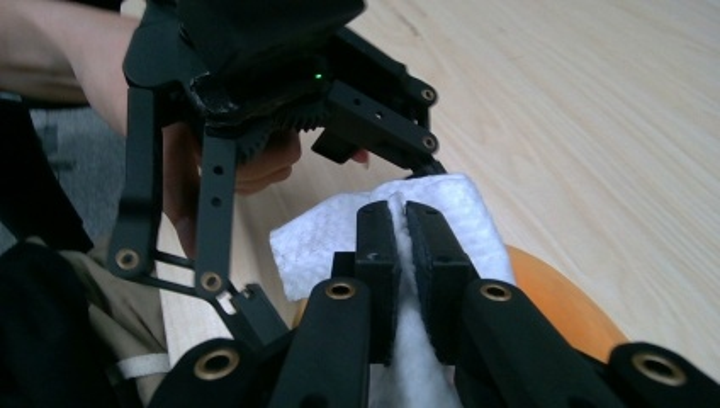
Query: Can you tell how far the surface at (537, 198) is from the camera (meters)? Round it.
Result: ~0.24 meters
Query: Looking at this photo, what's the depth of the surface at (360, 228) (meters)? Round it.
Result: ~0.09 meters
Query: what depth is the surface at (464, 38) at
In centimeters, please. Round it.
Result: ~35 centimeters
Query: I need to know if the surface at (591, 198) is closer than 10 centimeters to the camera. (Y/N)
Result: N
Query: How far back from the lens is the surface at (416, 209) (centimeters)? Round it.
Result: ~10 centimeters
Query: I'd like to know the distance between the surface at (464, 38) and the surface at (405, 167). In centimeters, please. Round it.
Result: ~26 centimeters
